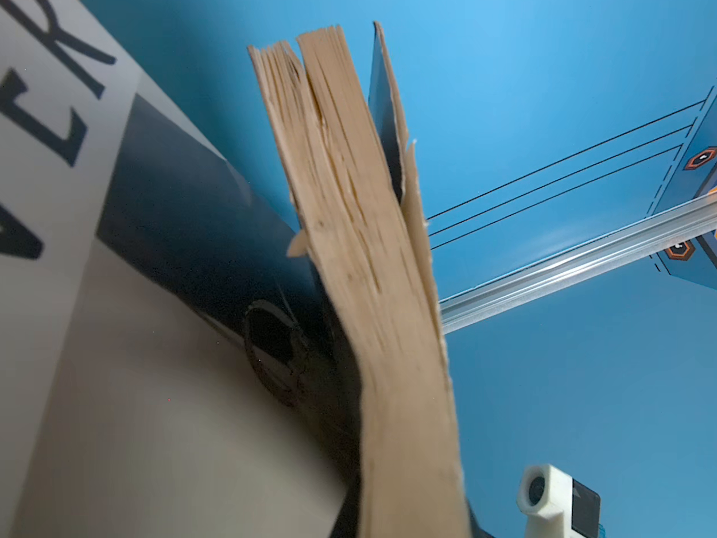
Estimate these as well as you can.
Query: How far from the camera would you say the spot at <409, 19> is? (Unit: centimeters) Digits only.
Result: 25.3
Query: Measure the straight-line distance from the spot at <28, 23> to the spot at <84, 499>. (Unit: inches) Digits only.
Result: 4.5
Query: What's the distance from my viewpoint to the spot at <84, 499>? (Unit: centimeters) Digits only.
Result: 8.9
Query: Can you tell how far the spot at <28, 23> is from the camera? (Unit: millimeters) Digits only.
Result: 115
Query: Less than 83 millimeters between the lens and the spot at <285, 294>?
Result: No
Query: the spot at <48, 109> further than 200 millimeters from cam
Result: No
